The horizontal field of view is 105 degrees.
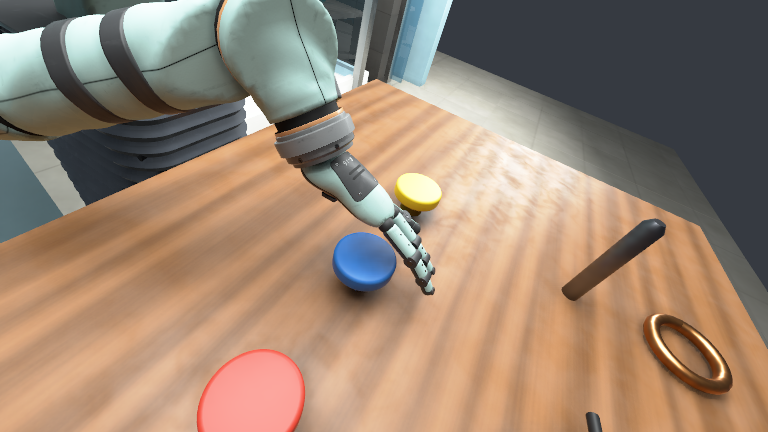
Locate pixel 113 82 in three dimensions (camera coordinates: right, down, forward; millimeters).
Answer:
(-177, -87, 193)

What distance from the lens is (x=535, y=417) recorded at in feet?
0.886

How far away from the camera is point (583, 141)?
3.237m

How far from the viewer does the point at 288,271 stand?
31.4 centimetres

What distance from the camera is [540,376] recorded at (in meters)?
0.300

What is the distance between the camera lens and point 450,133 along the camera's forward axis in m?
0.650

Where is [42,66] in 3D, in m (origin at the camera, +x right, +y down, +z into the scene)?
(-0.218, -0.095, 0.188)

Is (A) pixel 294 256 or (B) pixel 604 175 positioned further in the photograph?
(B) pixel 604 175

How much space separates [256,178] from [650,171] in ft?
13.171

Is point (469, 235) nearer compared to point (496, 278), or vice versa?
point (496, 278)

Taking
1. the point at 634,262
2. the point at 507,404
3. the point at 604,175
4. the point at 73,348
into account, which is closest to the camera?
the point at 73,348

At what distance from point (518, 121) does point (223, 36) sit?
3504 millimetres

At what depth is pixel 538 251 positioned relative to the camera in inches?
17.24

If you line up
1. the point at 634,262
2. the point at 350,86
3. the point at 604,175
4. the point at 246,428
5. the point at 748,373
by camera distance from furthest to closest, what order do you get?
the point at 604,175 → the point at 350,86 → the point at 634,262 → the point at 748,373 → the point at 246,428

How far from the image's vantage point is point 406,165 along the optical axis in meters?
0.516

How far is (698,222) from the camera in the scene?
251.0 cm

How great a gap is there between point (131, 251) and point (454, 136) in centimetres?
57.4

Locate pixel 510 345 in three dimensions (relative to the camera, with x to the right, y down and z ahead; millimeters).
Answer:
(135, 139, 316)

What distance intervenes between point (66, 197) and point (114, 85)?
155.1 cm

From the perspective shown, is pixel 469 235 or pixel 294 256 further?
pixel 469 235

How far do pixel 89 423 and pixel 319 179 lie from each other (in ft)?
0.742

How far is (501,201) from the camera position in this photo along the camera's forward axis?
0.508m

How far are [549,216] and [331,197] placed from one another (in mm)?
421
